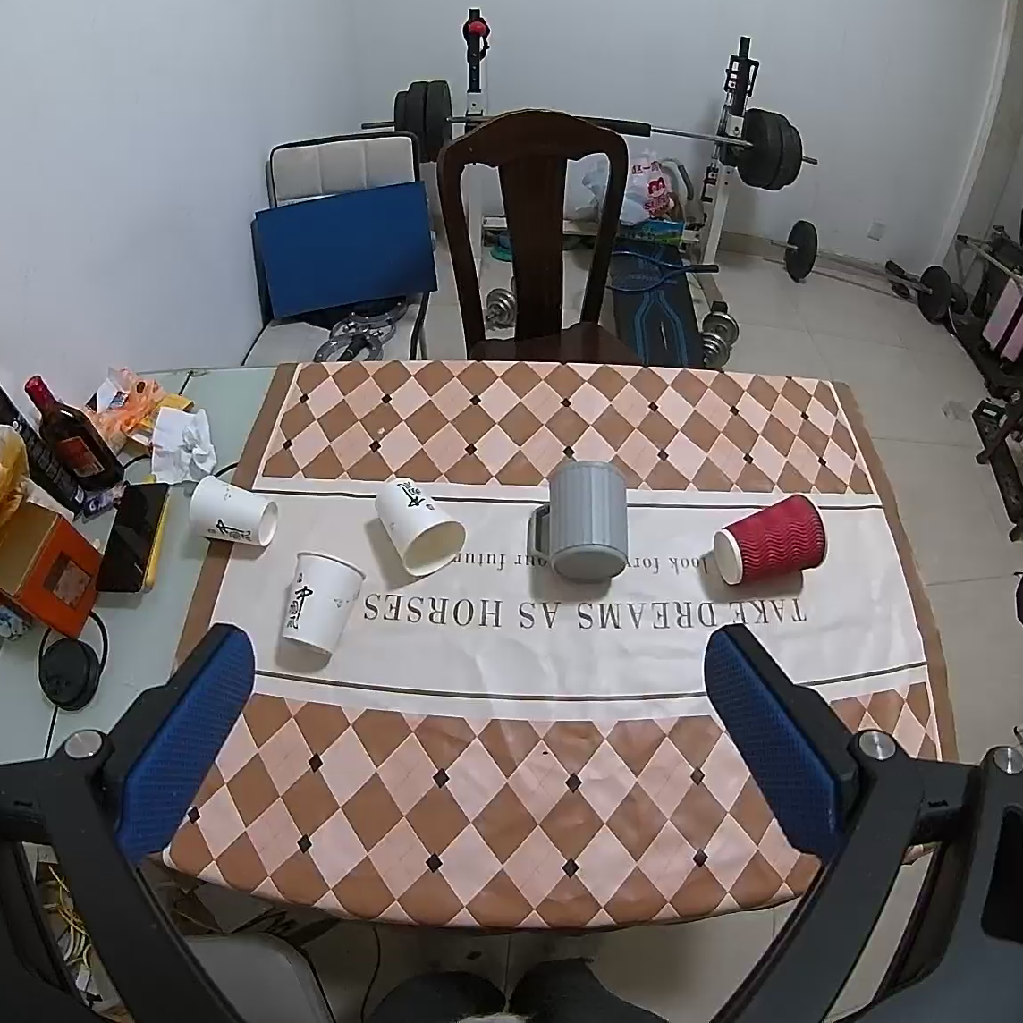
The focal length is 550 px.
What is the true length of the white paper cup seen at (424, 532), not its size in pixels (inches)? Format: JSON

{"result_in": 4.1}

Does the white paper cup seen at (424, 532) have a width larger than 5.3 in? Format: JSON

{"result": false}

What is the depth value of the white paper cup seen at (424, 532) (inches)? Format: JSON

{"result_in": 20.9}

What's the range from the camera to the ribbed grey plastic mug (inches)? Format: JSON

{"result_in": 20.5}

